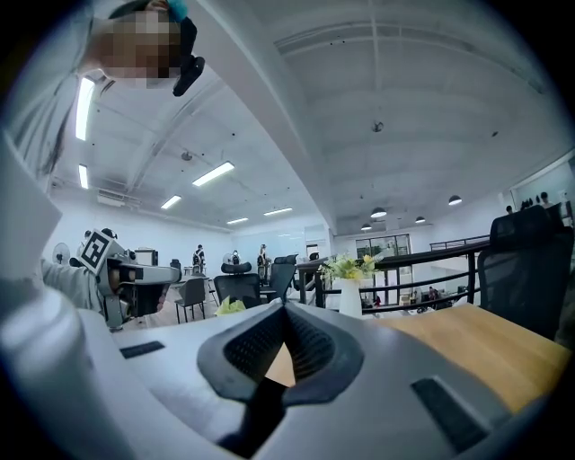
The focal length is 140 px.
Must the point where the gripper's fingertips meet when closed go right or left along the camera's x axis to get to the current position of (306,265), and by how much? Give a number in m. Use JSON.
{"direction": "right", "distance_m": 0.178}

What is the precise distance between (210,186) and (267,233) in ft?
9.728

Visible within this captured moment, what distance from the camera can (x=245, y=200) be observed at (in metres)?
5.400

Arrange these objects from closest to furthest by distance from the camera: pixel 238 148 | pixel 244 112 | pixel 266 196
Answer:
pixel 244 112 → pixel 238 148 → pixel 266 196

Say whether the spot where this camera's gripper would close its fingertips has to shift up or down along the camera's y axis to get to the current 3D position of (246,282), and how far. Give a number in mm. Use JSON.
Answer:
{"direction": "down", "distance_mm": 481}

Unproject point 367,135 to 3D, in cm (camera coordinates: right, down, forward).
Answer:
(185.1, -229.9, 238.7)

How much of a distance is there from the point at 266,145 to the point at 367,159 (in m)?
2.712

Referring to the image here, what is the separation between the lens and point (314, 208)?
5.713m

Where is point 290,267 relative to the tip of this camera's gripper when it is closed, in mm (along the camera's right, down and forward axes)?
(71, 402, 1865)

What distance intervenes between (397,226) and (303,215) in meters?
4.412

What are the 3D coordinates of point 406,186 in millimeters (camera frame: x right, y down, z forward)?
(4509, -1880, 3945)

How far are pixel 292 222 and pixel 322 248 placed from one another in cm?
170.7

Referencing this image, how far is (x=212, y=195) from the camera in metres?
4.630

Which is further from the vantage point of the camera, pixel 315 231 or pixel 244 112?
pixel 315 231

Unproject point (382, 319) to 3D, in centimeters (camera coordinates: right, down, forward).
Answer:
(44.4, 38.4, 49.3)

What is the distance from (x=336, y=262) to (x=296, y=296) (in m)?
1.838

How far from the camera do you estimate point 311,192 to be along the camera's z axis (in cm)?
232.3

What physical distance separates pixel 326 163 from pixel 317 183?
6.128 ft

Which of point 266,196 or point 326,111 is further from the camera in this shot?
point 266,196

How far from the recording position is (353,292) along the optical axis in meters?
0.457

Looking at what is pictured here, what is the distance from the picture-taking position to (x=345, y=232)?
6.235 metres

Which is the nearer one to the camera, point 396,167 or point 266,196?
point 396,167

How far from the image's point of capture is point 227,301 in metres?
1.238

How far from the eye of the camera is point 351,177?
3920mm

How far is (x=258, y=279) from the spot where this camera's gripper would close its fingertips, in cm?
156.7

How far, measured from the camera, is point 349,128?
226.4 centimetres

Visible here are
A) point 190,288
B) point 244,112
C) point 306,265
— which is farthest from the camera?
point 244,112
